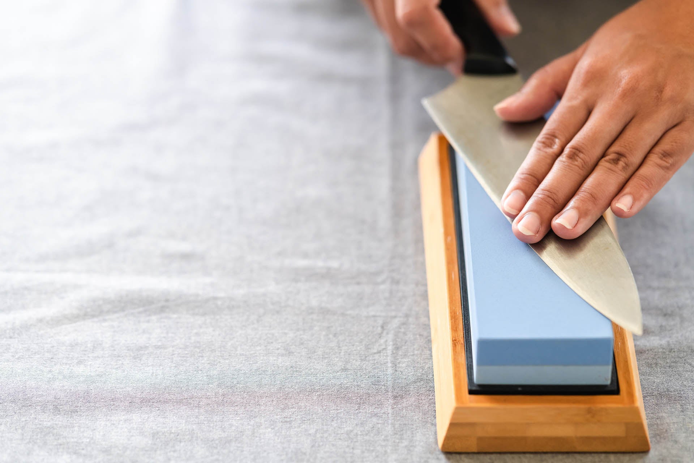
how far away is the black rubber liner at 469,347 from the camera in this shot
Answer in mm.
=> 457 millimeters
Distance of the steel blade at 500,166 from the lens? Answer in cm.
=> 49.8 centimeters
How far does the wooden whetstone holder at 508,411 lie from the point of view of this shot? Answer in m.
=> 0.436 meters
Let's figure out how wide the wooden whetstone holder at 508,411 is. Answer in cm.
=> 9.5 centimeters
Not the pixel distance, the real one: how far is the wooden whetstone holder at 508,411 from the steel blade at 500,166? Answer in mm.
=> 133 millimeters
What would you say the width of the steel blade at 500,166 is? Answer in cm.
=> 5.1 centimeters
